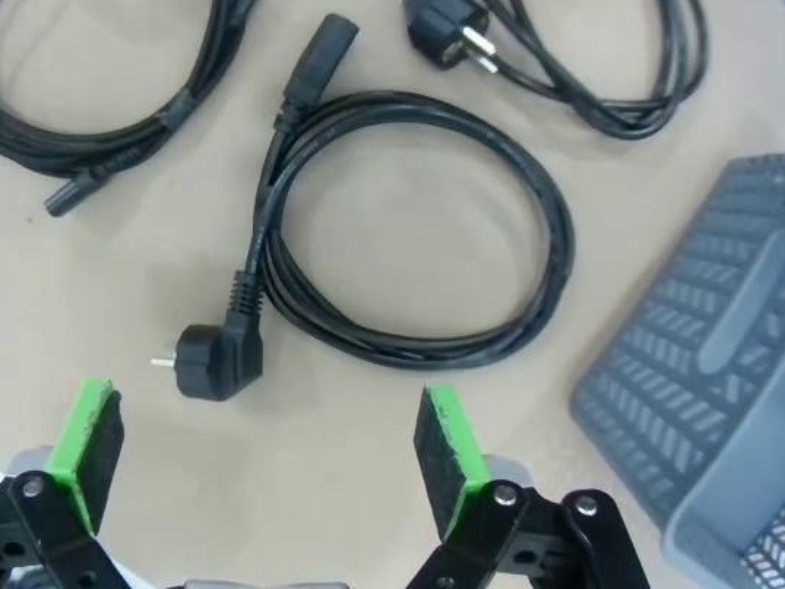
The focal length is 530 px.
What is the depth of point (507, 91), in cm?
25.5
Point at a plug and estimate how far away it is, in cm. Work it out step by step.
Pixel: (214, 361)
Endpoints: (209, 325), (260, 374)
Span in the image = sqrt((260 - 209)^2 + (374 - 325)^2) = 71 px
Actual span: about 3.4 cm
Depth = focal length * actual span / span in the image = 530 * 3.4 / 71 = 25.4 cm
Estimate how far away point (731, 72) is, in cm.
25.0
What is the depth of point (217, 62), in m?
0.24
